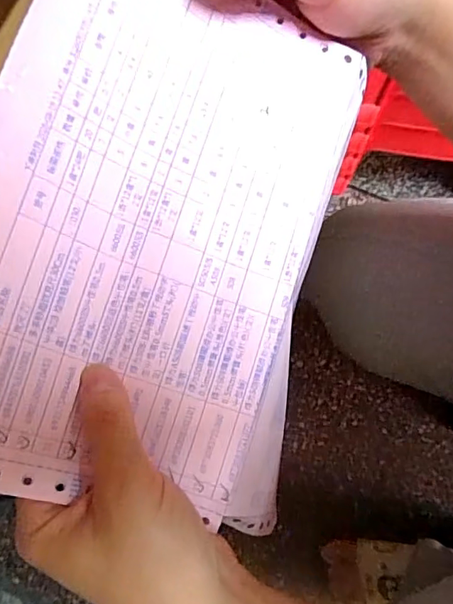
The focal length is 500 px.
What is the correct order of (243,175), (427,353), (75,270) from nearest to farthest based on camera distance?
(75,270)
(243,175)
(427,353)

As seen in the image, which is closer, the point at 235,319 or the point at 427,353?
the point at 235,319

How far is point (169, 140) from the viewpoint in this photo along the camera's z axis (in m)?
0.226

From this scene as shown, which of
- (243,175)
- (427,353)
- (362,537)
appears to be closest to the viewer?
(243,175)

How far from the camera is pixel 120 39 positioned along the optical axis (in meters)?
0.217

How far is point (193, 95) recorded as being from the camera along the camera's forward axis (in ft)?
0.758

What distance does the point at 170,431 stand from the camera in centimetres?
20.4

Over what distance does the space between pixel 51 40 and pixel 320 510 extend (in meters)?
0.579

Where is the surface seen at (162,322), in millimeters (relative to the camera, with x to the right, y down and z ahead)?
(-27, 10, 211)

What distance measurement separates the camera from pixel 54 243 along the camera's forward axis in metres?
0.199

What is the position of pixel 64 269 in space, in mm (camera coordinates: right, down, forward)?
(-64, -11, 200)

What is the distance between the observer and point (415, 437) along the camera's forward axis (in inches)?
25.45

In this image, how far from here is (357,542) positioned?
579mm

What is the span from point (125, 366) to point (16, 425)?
4.8cm

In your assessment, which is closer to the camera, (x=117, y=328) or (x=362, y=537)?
(x=117, y=328)

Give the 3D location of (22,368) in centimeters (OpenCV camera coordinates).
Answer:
(-7.6, 2.6, 18.5)

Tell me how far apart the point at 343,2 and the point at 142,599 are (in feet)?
0.853

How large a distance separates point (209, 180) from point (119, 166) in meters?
0.040

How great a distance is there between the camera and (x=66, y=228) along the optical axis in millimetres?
203

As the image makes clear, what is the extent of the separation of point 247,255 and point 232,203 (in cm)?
2.4

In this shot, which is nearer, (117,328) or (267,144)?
(117,328)

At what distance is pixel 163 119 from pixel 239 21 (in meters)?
0.061

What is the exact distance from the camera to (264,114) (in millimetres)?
244
